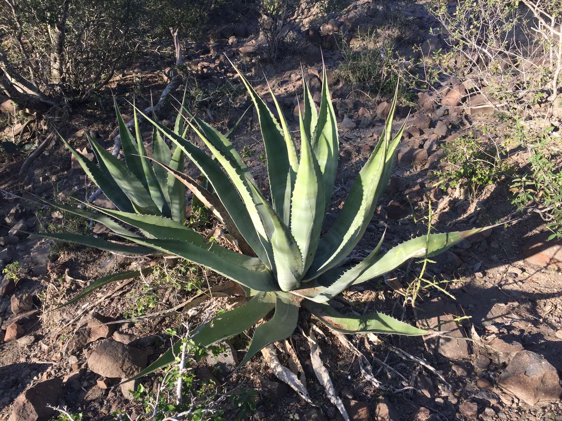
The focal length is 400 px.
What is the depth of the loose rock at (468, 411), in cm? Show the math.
Opposite edges: (459, 410), (477, 410)
Physical size ≈ 9.6 cm
Size in the image = 477 - 459 = 18 px
Distance from the camera = focal length * physical size / size in the image = 400 * 9.6 / 18 = 213.3 cm
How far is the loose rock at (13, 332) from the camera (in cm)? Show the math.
Opposite edges: (5, 332), (24, 332)
Physical size ≈ 12.4 cm
Size in the image = 24 - 5 = 19 px
Distance from the camera = focal length * physical size / size in the image = 400 * 12.4 / 19 = 261.1 cm
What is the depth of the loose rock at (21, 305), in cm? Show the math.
Opposite edges: (10, 304), (33, 304)
Physical size ≈ 15.9 cm
Size in the image = 33 - 10 = 23 px
Distance from the camera = focal length * physical size / size in the image = 400 * 15.9 / 23 = 276.5 cm
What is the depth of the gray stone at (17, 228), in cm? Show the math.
Opposite edges: (9, 235), (25, 222)
Physical size ≈ 18.6 cm
Size in the image = sqrt((25 - 9)^2 + (235 - 222)^2) = 21 px
Distance from the camera = focal length * physical size / size in the image = 400 * 18.6 / 21 = 354.3 cm
